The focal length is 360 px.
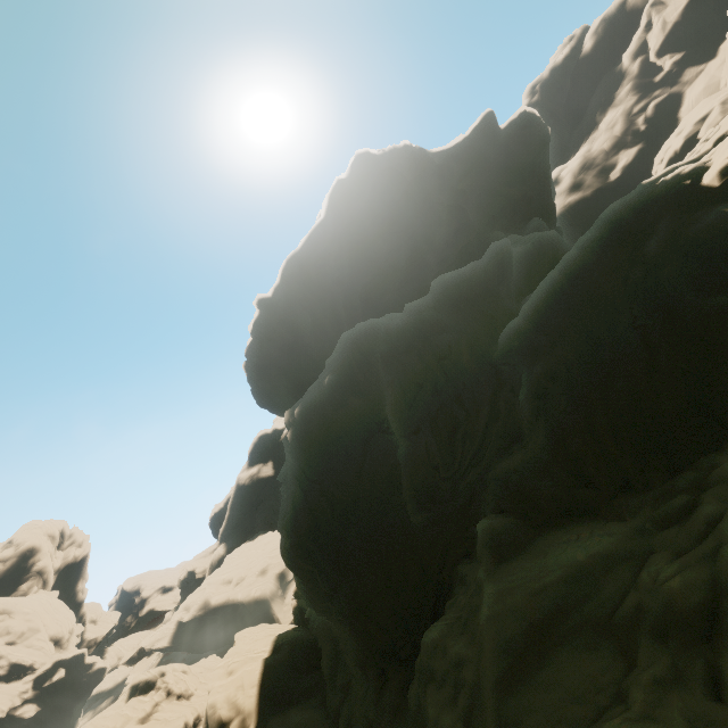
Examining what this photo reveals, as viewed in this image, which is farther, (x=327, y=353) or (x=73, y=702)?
(x=73, y=702)

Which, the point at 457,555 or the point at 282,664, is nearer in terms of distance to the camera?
the point at 457,555

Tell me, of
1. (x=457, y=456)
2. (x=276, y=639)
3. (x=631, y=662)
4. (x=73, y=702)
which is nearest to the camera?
(x=631, y=662)

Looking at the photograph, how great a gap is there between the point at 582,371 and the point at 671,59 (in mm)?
79857

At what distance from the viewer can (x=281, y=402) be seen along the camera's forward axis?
5075 cm

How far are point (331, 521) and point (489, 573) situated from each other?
9.32m

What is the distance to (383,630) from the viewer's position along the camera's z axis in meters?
20.0

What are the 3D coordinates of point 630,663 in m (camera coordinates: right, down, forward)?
(6.80, 7.64, 9.28)

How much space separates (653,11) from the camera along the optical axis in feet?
206

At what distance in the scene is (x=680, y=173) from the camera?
14523 millimetres

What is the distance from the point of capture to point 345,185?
40062 millimetres

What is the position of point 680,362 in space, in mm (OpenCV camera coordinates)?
(11824, -64, 13586)

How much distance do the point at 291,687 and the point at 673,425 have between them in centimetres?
3128

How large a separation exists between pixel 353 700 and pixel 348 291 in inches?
1238

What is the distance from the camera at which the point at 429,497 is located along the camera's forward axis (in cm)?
1877

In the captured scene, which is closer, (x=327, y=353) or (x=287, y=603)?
(x=327, y=353)

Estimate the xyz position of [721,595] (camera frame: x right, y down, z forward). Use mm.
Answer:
(8469, 5480, 8617)

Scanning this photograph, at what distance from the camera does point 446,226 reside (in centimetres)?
3972

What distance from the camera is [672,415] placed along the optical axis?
13.4m

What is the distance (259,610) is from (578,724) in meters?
74.6

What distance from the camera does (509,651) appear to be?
10984 mm

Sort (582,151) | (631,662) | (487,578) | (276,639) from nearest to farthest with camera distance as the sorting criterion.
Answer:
1. (631,662)
2. (487,578)
3. (276,639)
4. (582,151)

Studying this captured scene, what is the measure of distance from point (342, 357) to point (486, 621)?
45.8 feet
